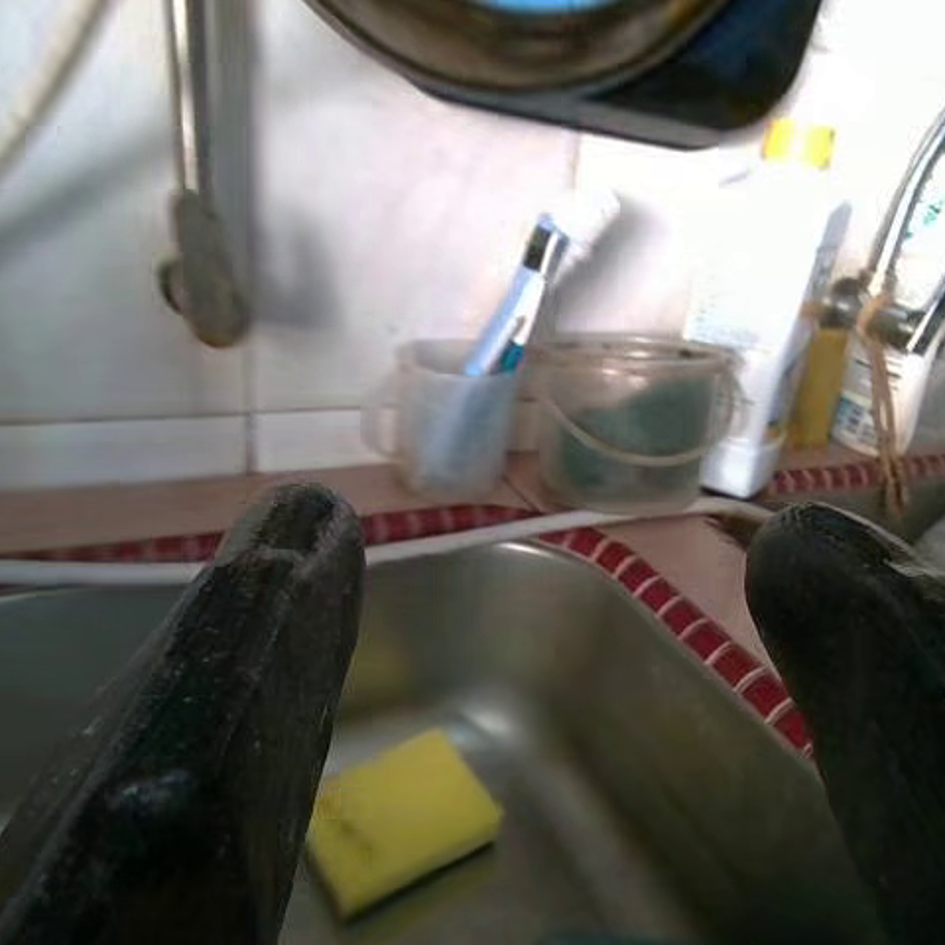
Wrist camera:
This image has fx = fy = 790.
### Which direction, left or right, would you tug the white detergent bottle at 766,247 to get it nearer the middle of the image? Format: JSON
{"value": "left"}

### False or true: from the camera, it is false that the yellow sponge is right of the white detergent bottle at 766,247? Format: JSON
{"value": "true"}

